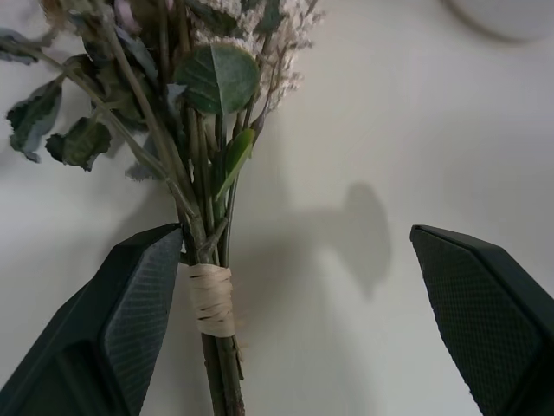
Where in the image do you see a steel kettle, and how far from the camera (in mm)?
This photo doesn't show any steel kettle.
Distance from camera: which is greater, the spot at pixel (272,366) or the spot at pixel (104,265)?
the spot at pixel (272,366)
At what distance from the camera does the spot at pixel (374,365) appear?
118mm
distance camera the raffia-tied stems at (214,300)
102mm
